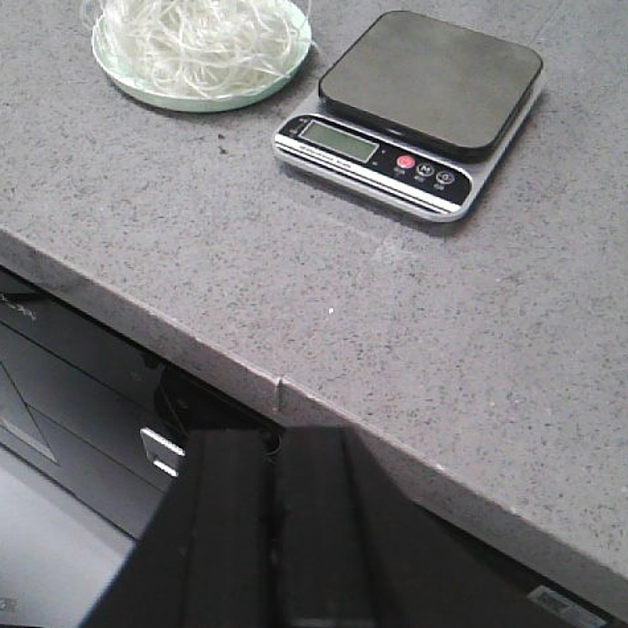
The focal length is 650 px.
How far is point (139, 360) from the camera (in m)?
0.51
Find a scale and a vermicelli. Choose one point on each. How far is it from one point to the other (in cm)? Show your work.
Scale: at (414, 113), depth ≈ 46.4 cm
Vermicelli: at (198, 36), depth ≈ 49.1 cm
Offset across the image ≈ 16.8 cm
Depth offset = 49.1 - 46.4 = 2.7 cm
Distance = √(offset across the image² + depth offset²) = √(16.8² + 2.7²) = 17.0 cm
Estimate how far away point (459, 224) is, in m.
0.45
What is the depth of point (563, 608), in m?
0.37
